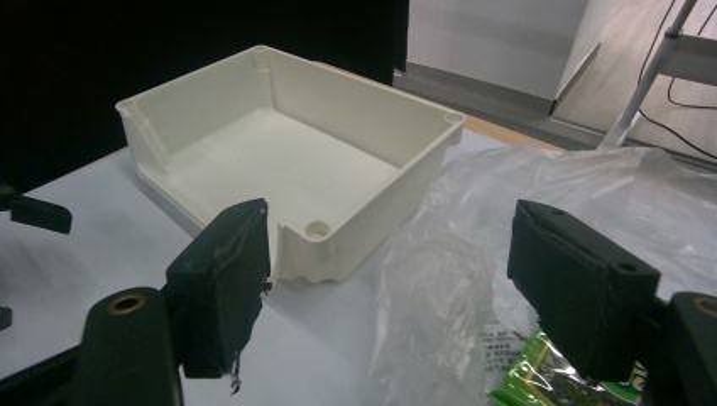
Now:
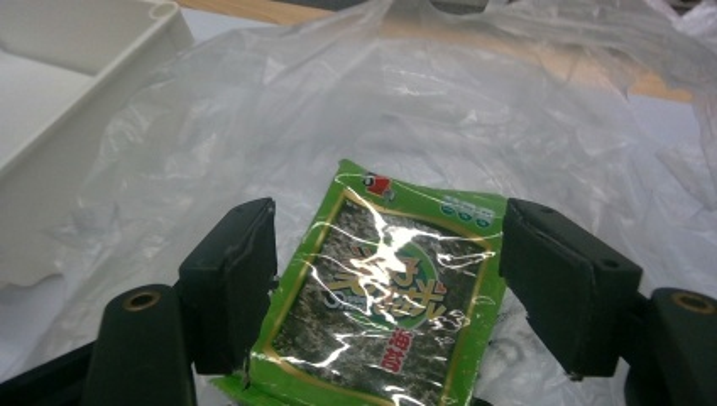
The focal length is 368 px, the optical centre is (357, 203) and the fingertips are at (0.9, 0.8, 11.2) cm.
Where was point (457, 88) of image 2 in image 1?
[681, 225]
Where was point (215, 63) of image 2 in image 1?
[500, 164]
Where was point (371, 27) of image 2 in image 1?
[627, 166]
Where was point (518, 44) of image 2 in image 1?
out of view
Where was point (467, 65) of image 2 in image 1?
[693, 209]
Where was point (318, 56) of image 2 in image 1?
[581, 177]
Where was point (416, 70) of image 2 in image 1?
[650, 204]
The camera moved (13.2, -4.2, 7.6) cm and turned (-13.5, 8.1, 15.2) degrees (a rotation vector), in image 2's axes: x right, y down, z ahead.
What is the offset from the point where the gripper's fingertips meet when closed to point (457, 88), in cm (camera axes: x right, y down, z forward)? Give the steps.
In image 1: (681, 225)
Lens distortion: small
With the camera's turn undone = (681, 225) rotated by (13.5, -8.1, -15.2) degrees = (593, 66)
Shift in x = 593 - 457 = 136 px
Pixels from centre = 593 - 357 = 236 px
Depth = (focal length · move right - pixels from centre · move ahead) / shift = (368 · 13.2 - 236 · 7.6) / 136 = (4857.6 - 1793.6) / 136 = 3064 / 136 = 22.5 cm
Right of the camera = (x - centre x) · depth / focal length = (457 - 357) · 22.5 / 368 = 6.1 cm
Down from the camera = (y - centre y) · depth / focal length = (88 - 203) · 22.5 / 368 = -7.0 cm
Offset = (right, down, depth) - fingertips = (6.1, -7.0, 22.5) - (0.9, 0.8, 11.2) = (5.2, -7.8, 11.3) cm
Between the fingers? no
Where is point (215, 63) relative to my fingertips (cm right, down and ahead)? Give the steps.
In image 1: (500, 164)
Lens distortion: small
With the camera's turn undone = (500, 164) rotated by (13.5, -8.1, -15.2) degrees = (423, 46)
Shift in x = 423 - 215 = 208 px
Pixels from centre = 423 - 357 = 66 px
Depth = (focal length · move right - pixels from centre · move ahead) / shift = (368 · 13.2 - 66 · 7.6) / 208 = (4857.6 - 501.6) / 208 = 4356 / 208 = 20.9 cm
Right of the camera = (x - centre x) · depth / focal length = (215 - 357) · 20.9 / 368 = -8.1 cm
Down from the camera = (y - centre y) · depth / focal length = (63 - 203) · 20.9 / 368 = -8.0 cm
Offset = (right, down, depth) - fingertips = (-8.1, -8.0, 20.9) - (0.9, 0.8, 11.2) = (-9.0, -8.8, 9.7) cm
Between the fingers? no
